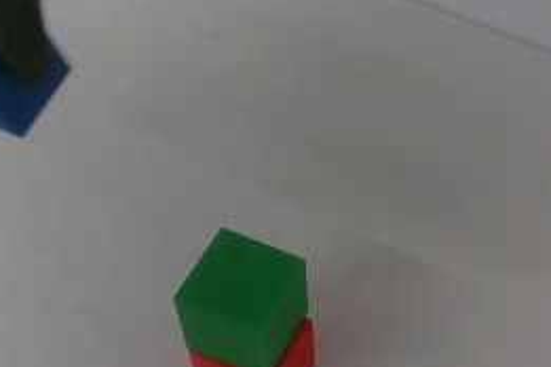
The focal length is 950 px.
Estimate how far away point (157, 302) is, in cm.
59.3
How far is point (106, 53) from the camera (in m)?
0.738
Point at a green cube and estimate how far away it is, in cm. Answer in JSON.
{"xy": [241, 298], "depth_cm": 47.0}
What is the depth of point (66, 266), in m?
0.613
